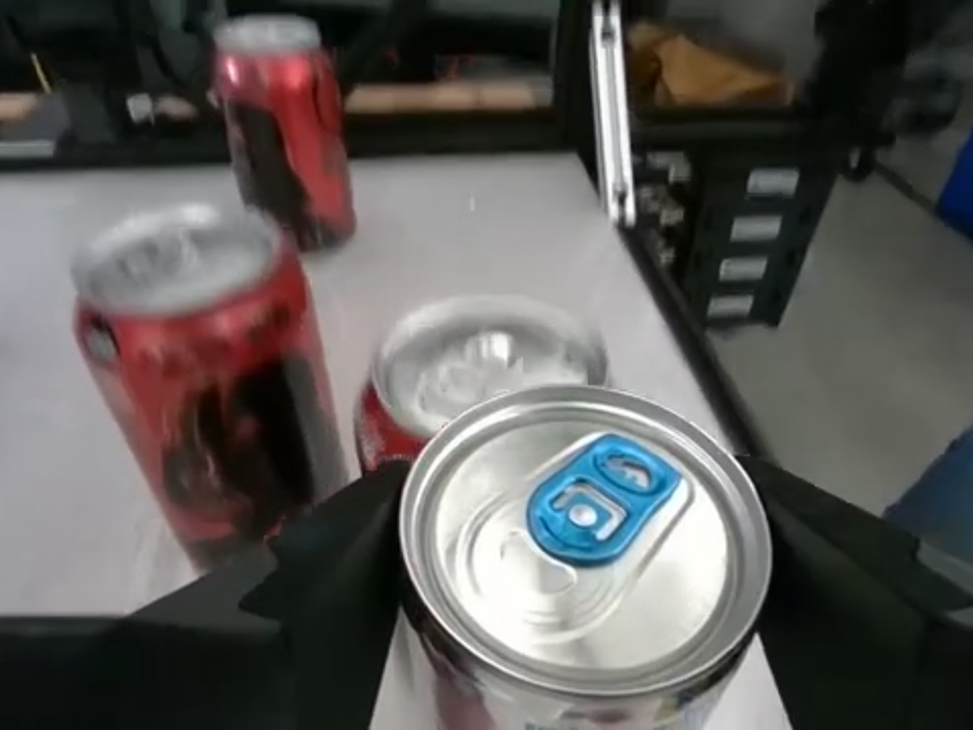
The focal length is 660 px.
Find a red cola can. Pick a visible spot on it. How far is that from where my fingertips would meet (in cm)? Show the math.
Where the fingertips would meet: at (557, 486), depth ≈ 11.0 cm
Red cola can: at (276, 82), depth ≈ 33.6 cm
Forward = object depth − fingertip depth = 33.6 − 11.0 = 22.6 cm
Right of the fingertips ≈ -12.3 cm
Down from the fingertips ≈ -16.8 cm
Distance = √(forward² + right² + down²) = √(22.6² + (-12.3)² + (-16.8)²) = 30.7 cm
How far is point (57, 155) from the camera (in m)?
0.480
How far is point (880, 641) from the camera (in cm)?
6.4
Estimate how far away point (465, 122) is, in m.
0.548
